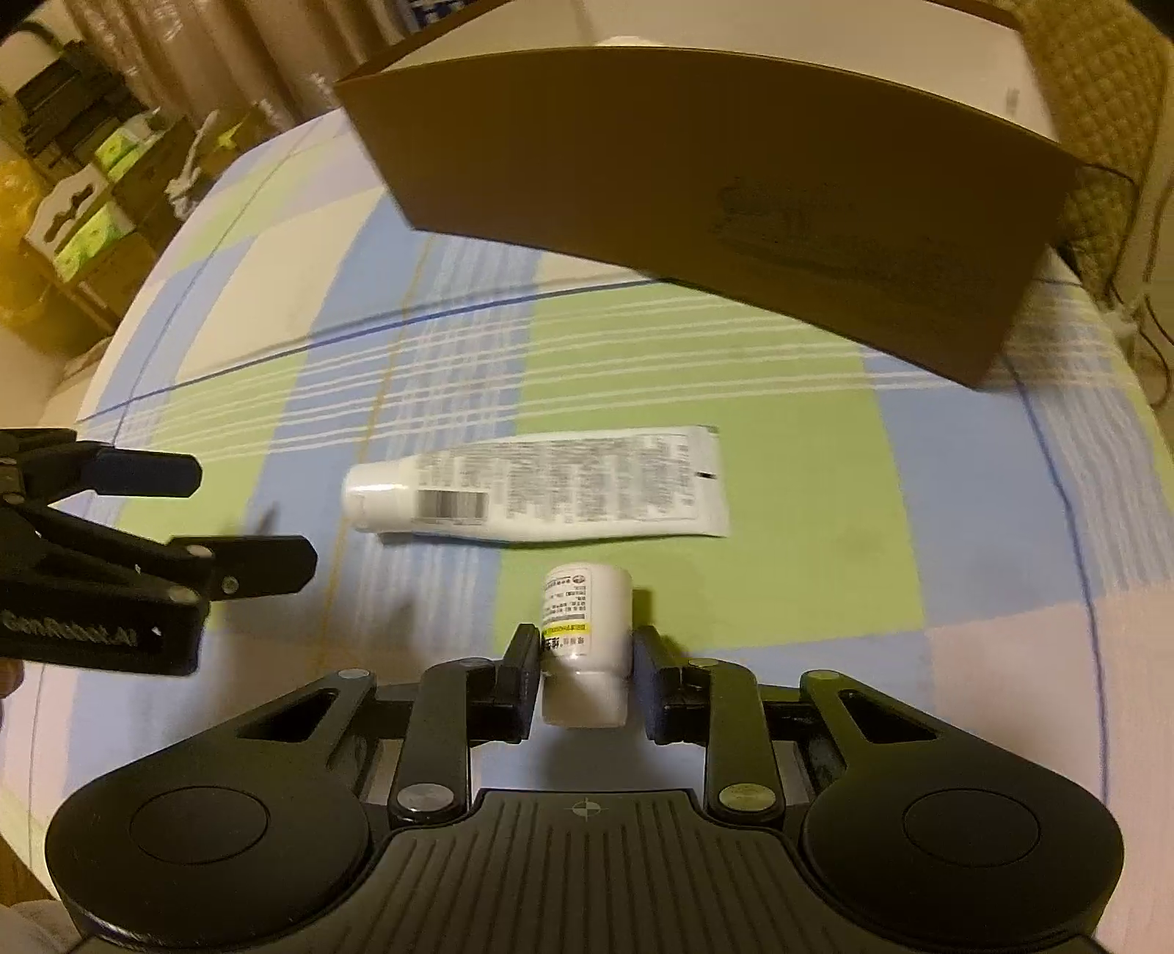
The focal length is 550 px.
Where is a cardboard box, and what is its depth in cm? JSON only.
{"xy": [862, 170], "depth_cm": 13.6}
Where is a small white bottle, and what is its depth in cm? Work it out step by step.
Pixel: (585, 597)
Edges: (586, 563), (586, 727)
Size in the image = 727 − 563 = 164 px
Real size ≈ 4.3 cm
Distance from the camera = focal length × real size / size in the image = 550 × 4.3 / 164 = 14.4 cm
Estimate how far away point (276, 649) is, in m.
0.205
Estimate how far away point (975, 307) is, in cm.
15.2
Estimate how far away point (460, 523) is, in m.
0.193
